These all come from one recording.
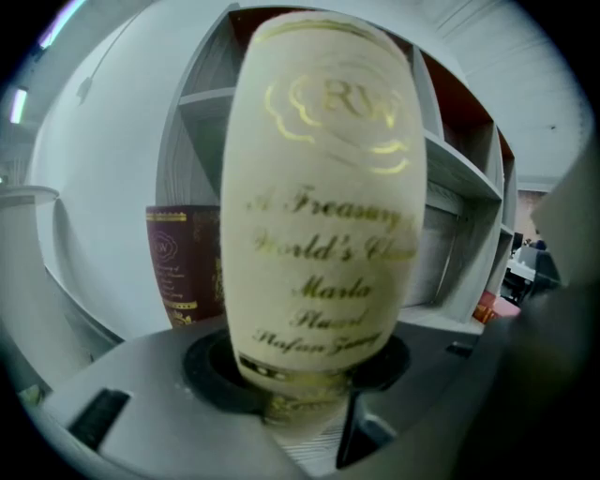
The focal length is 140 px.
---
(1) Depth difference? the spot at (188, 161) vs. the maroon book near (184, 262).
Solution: about 0.03 m
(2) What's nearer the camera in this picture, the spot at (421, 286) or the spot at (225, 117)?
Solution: the spot at (225, 117)
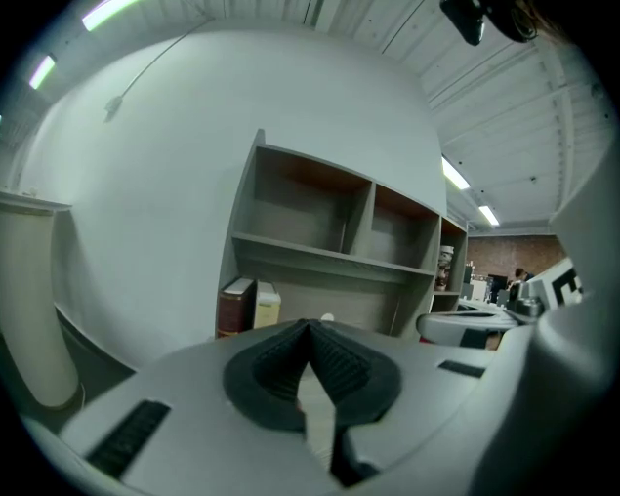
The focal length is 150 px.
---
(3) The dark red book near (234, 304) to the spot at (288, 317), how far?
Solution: about 0.22 m
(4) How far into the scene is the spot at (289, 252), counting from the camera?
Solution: about 0.41 m
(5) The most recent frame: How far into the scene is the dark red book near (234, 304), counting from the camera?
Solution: about 0.25 m
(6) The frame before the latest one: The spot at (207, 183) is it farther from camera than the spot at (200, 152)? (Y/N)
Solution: Y
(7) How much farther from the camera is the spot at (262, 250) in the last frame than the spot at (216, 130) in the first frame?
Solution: 0.25 m
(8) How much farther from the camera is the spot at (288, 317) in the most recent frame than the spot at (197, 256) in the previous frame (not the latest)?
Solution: 0.33 m
